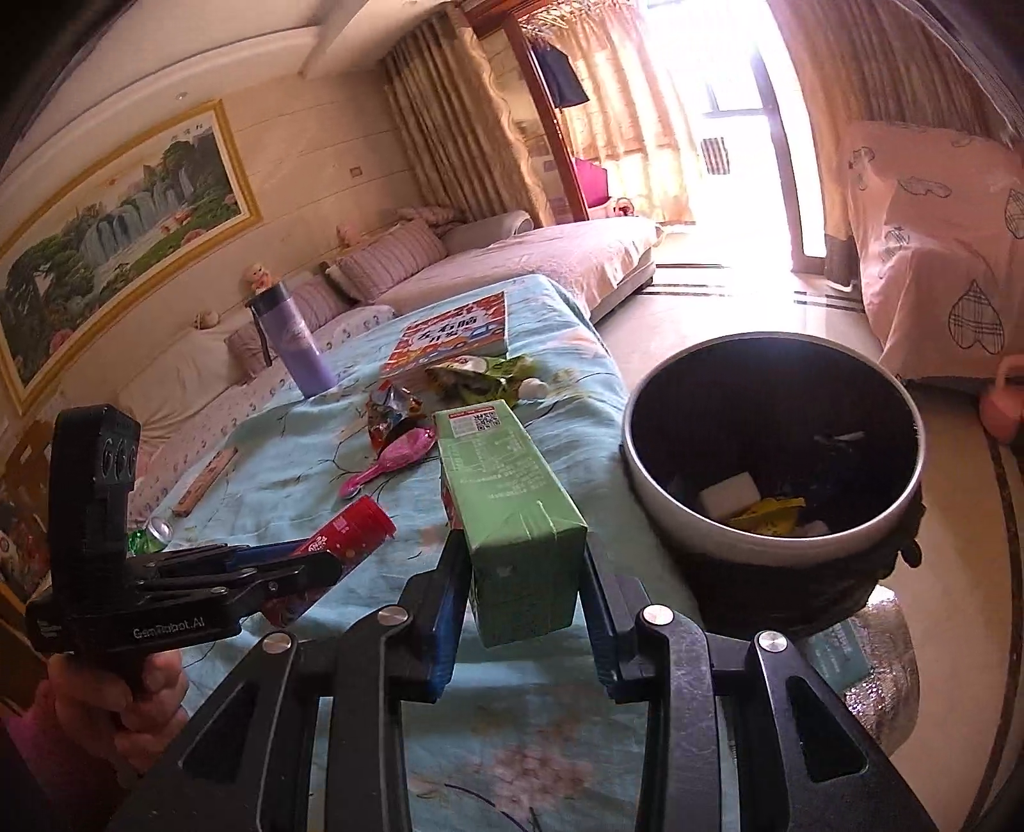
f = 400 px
Is the width of the green carton seen at (520, 521) over 10 mm? (yes/no)
Yes.
Across the image, toward the purple bottle seen at (275, 313), which way does the green carton seen at (520, 521) need to go? Left or right?
Left.
which way does the purple bottle seen at (275, 313) need to move to get to the round trash bin seen at (826, 429)? left or right?
Right.
If someone dragged the green carton seen at (520, 521) to the purple bottle seen at (275, 313), would that drag bring the object closer to the camera or farther from it?
Farther.
With the round trash bin seen at (826, 429) as the destination, does the green carton seen at (520, 521) travel closer to the camera or farther from the camera?
Farther.
